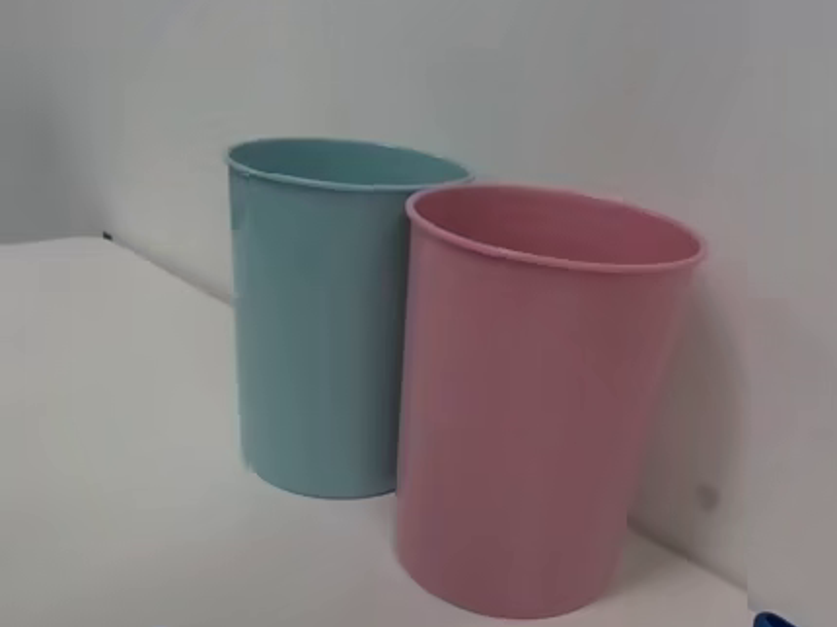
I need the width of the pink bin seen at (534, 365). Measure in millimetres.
139 mm.
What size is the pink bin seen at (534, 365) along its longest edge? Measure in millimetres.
265 mm.
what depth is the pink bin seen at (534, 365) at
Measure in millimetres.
383 mm.
